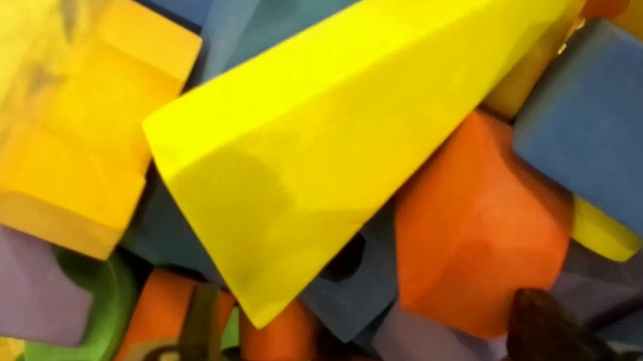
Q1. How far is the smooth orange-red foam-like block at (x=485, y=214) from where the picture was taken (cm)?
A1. 14.4 centimeters.

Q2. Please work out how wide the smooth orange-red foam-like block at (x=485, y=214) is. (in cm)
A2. 5.2 centimeters.

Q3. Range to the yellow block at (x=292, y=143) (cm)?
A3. 13.8 centimeters.

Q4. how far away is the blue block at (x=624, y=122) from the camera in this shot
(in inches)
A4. 5.1 inches.

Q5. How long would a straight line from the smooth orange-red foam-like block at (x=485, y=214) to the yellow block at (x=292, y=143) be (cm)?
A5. 5.6 centimeters.

